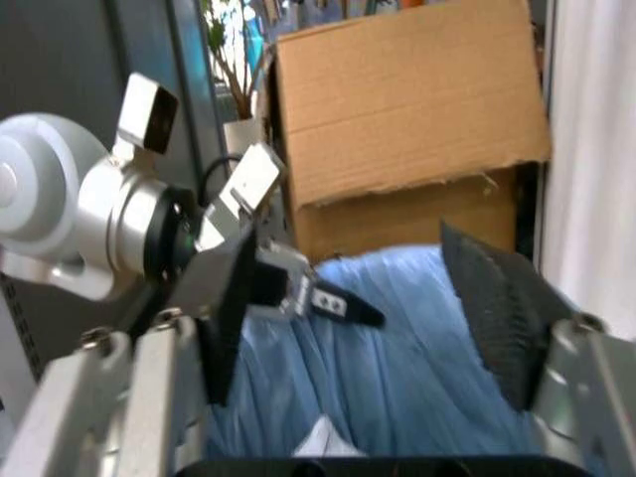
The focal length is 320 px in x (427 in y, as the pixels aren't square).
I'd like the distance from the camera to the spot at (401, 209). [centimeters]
47.2cm.

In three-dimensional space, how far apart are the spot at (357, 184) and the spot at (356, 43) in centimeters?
13.5cm.

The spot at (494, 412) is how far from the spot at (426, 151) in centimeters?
23.6cm.

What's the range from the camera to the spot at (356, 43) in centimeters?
40.5cm.

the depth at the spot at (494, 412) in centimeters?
25.0cm.

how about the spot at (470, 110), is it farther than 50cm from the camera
No.

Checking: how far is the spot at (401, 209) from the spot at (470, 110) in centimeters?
13.1cm.

